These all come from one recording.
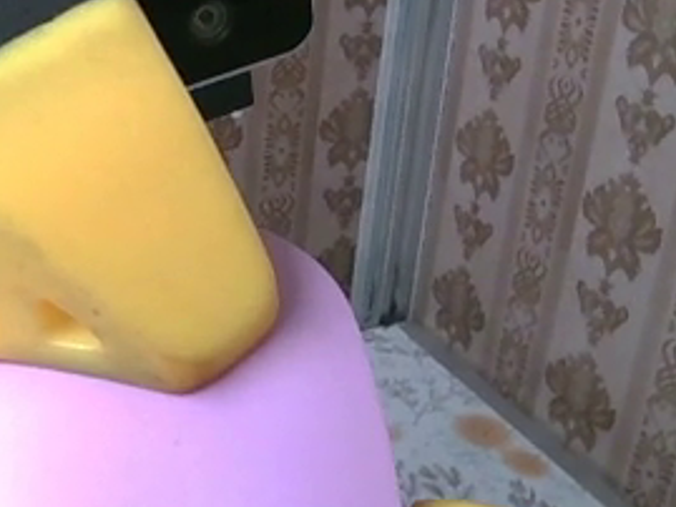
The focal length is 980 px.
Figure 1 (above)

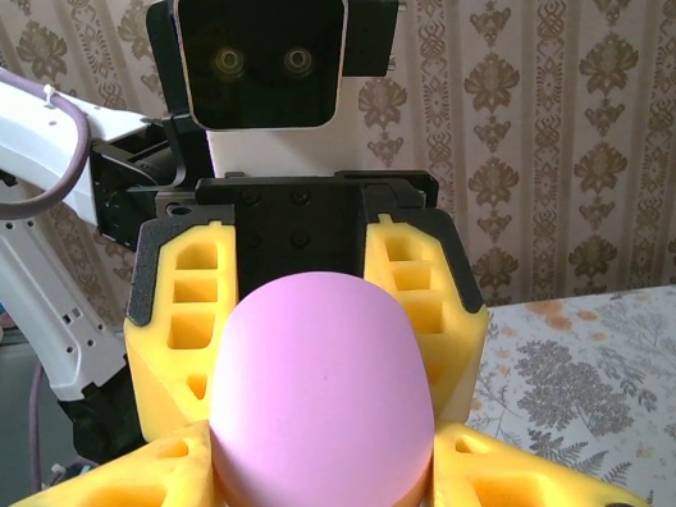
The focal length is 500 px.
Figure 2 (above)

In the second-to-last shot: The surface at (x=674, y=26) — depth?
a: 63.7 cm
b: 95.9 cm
a
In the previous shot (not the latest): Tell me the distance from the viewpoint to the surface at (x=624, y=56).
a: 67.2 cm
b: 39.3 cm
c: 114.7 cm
a
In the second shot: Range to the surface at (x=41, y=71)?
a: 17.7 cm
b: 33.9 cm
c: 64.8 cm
c
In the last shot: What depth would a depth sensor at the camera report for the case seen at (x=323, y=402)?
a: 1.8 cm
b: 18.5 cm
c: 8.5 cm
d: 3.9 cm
c
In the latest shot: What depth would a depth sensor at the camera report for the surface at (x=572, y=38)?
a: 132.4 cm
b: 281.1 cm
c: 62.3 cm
c
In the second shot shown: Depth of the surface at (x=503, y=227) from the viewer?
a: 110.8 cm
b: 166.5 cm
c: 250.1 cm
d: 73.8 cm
d
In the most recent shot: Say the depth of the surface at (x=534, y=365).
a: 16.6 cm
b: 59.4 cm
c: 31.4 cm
b
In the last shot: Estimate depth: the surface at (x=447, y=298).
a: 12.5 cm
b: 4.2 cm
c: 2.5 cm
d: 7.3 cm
a
